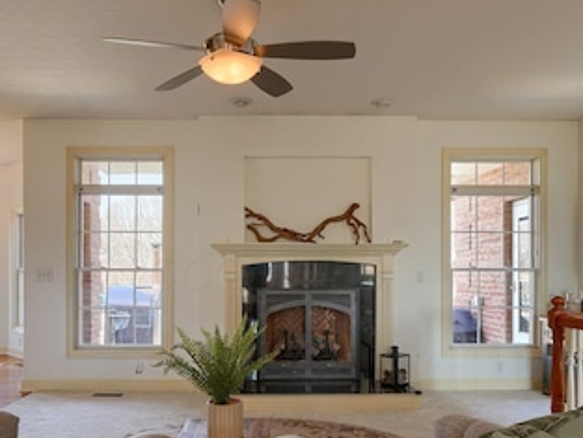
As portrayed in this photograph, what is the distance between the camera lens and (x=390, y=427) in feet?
13.2

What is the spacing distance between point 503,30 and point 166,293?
3.61 m

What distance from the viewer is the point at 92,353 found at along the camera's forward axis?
16.8ft

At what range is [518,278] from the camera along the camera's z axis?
5.60m

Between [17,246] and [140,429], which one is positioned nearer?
[140,429]

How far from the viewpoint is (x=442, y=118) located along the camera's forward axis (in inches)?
218

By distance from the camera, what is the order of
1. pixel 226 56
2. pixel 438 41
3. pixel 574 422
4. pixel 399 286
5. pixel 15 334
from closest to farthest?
1. pixel 574 422
2. pixel 226 56
3. pixel 438 41
4. pixel 399 286
5. pixel 15 334

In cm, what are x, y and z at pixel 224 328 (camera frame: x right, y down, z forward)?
(-65, 106, 506)

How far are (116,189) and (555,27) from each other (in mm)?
3976

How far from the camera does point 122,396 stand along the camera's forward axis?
4853 mm

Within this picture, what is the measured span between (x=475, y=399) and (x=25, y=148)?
4955mm

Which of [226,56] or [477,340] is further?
[477,340]

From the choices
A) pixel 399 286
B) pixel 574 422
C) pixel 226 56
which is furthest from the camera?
pixel 399 286

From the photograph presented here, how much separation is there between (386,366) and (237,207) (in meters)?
2.08

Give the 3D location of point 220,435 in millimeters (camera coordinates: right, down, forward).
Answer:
(-212, 647, 1542)

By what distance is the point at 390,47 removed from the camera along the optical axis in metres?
3.80

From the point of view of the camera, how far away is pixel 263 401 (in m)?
4.51

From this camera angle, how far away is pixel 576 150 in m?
5.65

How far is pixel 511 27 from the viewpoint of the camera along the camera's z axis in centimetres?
352

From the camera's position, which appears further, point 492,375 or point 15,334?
point 15,334

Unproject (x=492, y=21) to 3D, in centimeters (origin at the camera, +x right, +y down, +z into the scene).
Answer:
(120, -117, 344)

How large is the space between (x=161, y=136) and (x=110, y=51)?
1667 mm

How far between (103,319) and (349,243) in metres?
2.58
